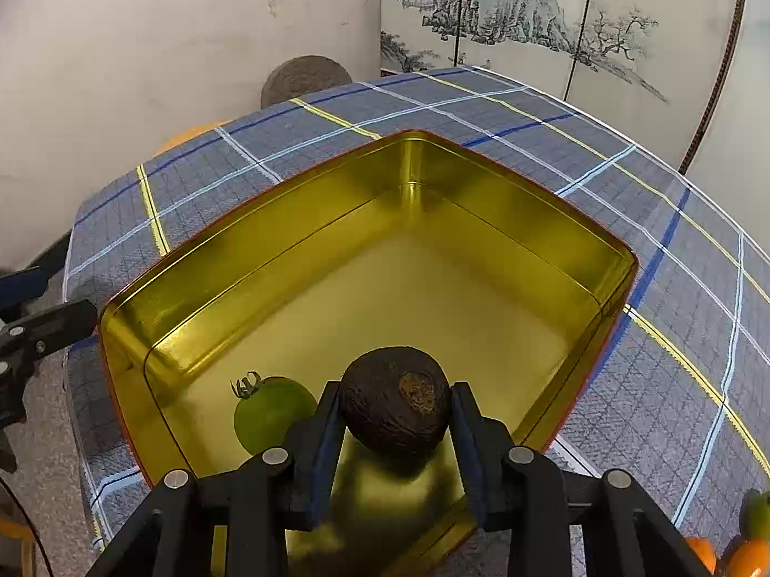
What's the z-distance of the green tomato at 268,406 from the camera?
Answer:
11.8cm
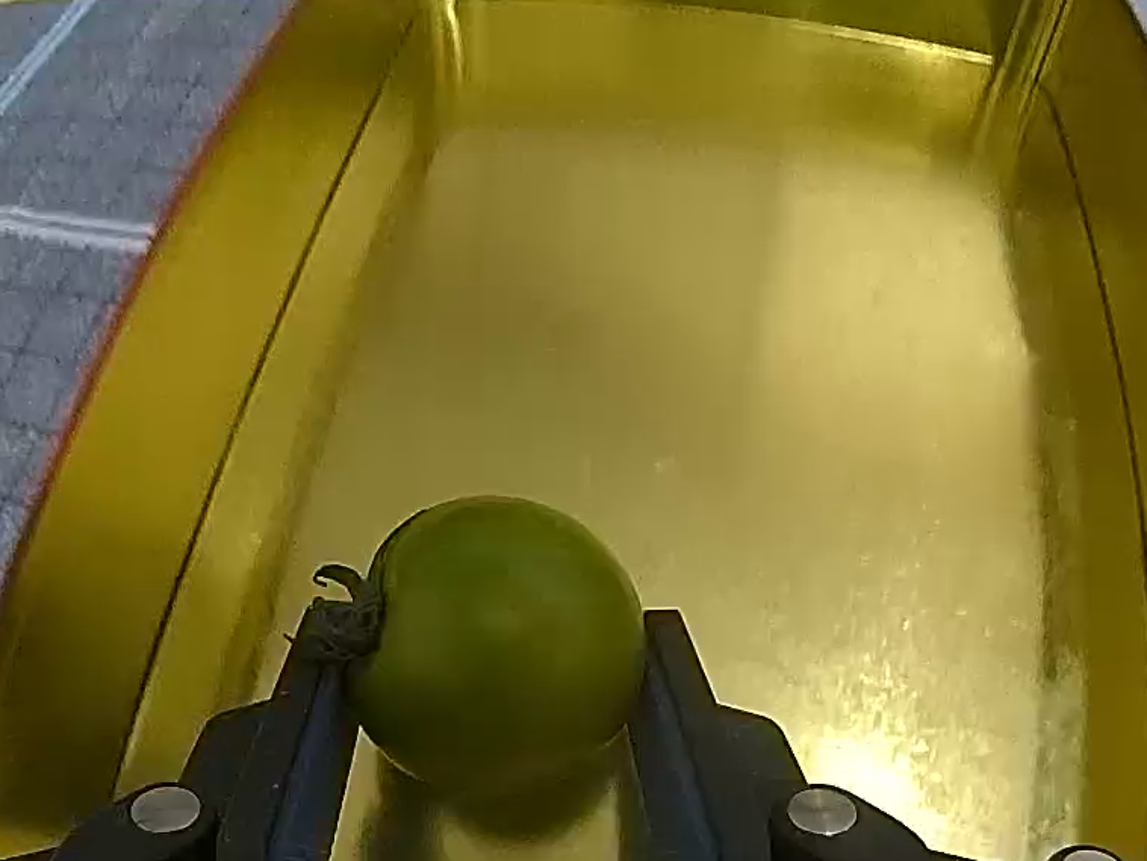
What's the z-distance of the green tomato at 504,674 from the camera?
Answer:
9.9cm
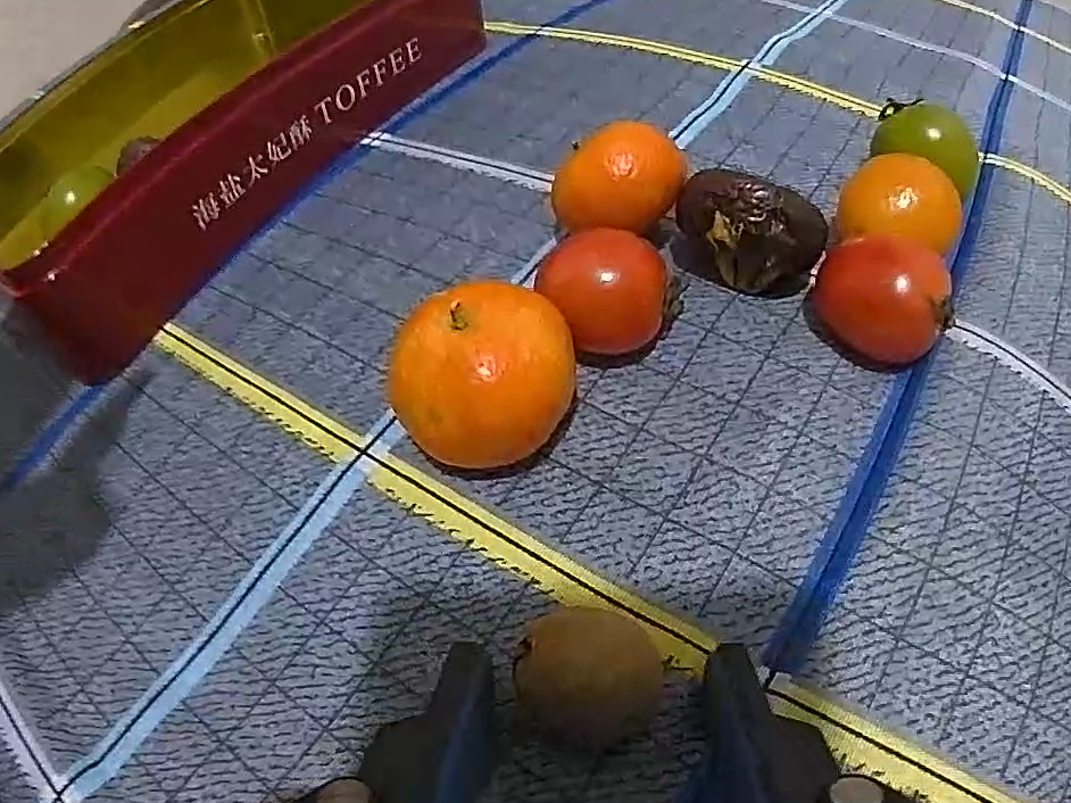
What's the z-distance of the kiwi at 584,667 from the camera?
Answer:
10.7cm
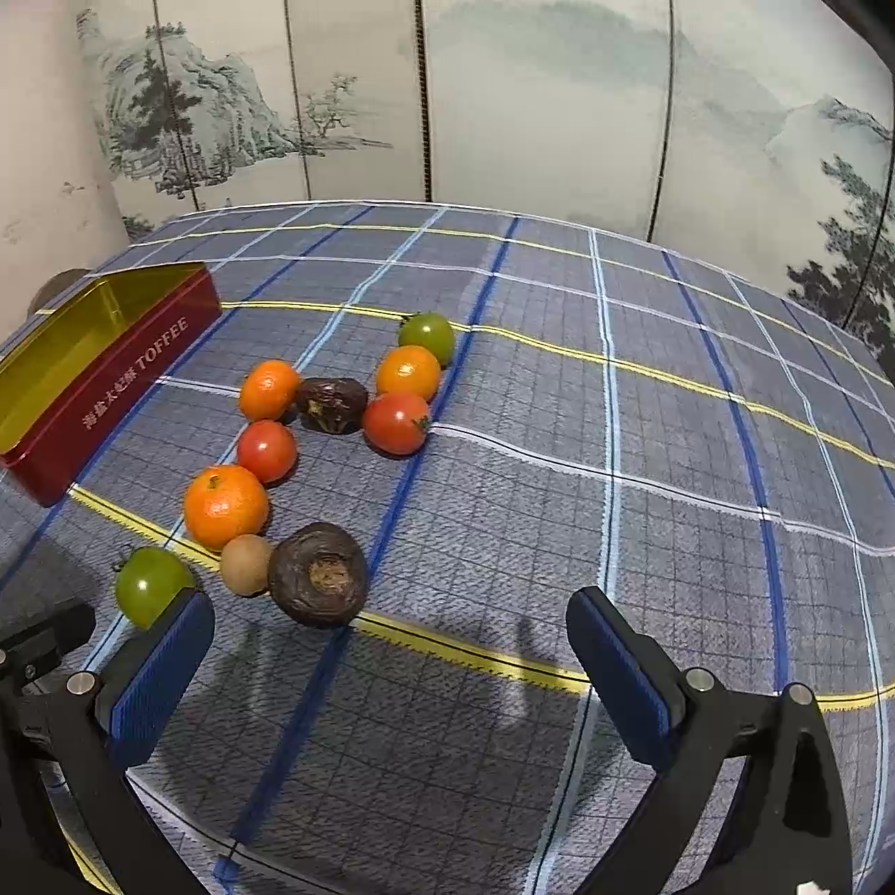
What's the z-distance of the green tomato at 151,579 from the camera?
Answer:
14.6cm
